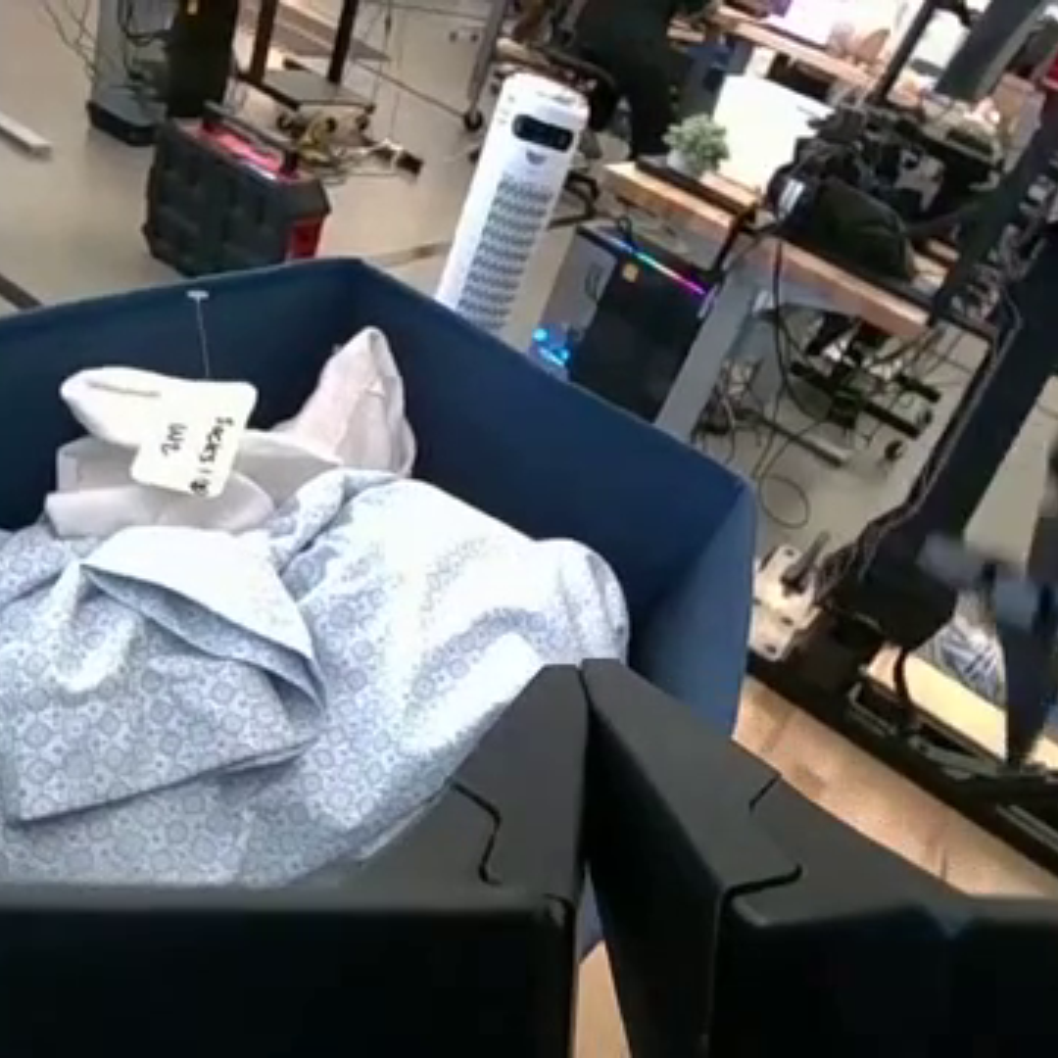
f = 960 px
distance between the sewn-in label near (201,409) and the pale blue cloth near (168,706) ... 133 mm
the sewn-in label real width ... 34 mm
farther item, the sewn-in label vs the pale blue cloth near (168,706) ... the sewn-in label
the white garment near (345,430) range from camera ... 476 mm
